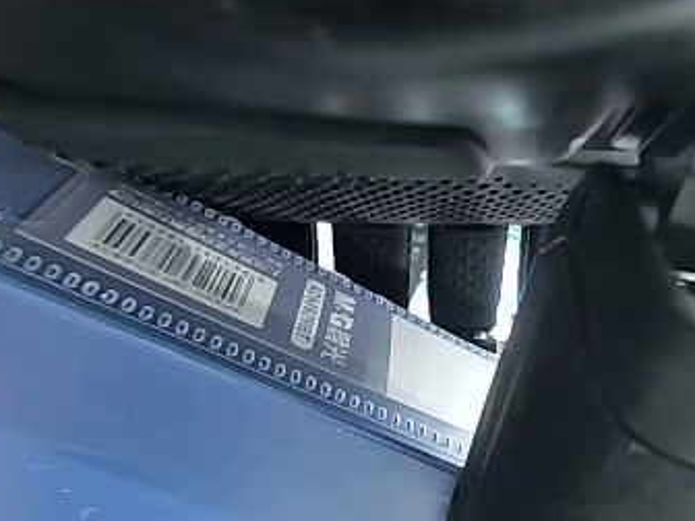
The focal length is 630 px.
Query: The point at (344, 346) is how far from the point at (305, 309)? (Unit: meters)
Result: 0.009 m
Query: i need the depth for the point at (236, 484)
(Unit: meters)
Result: 0.106 m
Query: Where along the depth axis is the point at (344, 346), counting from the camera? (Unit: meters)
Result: 0.108 m
